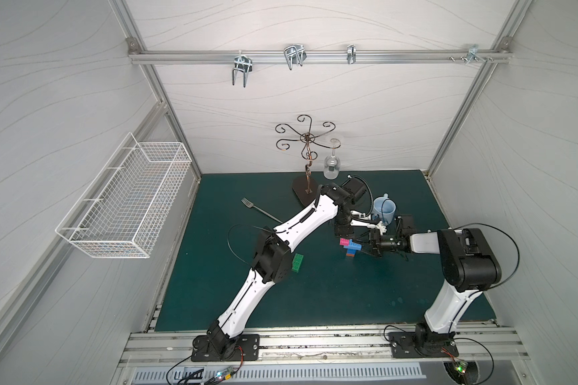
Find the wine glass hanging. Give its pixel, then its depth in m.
(332, 166), 1.001 m
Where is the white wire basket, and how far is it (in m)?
(124, 208), 0.699 m
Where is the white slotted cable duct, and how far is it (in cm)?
(183, 373), 71.7 cm
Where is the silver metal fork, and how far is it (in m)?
(247, 203), 1.133 m
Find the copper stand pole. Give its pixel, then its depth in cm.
(307, 139), 91.6 cm
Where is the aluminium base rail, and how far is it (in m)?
(478, 341), 0.681 m
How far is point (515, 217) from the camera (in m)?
0.777
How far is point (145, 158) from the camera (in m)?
0.814
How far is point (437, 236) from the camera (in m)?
0.576
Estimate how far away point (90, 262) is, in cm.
63.5
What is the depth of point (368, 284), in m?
0.897
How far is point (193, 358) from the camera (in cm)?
73.0
